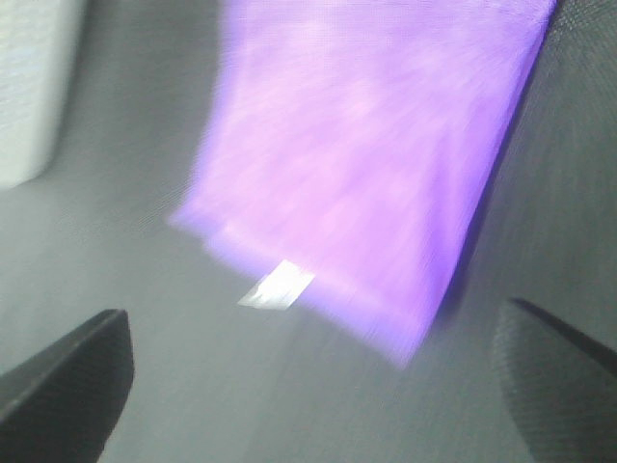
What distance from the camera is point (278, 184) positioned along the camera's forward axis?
0.27 metres

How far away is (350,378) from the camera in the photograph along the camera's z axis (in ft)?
0.80

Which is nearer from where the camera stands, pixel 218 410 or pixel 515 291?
pixel 515 291

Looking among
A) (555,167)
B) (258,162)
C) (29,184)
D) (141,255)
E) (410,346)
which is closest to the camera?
(555,167)

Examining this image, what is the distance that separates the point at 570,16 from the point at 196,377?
10.85 inches

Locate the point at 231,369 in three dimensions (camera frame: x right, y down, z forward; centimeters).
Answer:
(-4.6, 9.3, 29.1)

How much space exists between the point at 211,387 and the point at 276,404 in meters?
0.05

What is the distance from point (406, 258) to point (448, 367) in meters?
0.05

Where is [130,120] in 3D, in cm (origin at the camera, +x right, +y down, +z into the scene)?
(-11.9, -6.3, 32.3)

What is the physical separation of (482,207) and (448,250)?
0.02 metres

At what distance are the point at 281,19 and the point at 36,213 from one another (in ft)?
0.84

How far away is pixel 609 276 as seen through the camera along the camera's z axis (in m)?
0.19

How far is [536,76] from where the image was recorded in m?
0.20

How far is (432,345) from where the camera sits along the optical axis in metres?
0.22

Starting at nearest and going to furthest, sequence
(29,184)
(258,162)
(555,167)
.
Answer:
(555,167), (258,162), (29,184)

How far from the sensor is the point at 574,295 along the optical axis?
0.632 feet

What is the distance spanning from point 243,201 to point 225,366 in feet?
0.33

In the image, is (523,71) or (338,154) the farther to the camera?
(338,154)

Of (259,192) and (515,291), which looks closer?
(515,291)

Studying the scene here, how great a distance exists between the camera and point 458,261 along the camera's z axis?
0.713 ft

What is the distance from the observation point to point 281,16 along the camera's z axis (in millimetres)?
257

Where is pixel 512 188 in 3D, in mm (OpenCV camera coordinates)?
(85, -11, 203)

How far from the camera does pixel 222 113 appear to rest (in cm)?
28.3
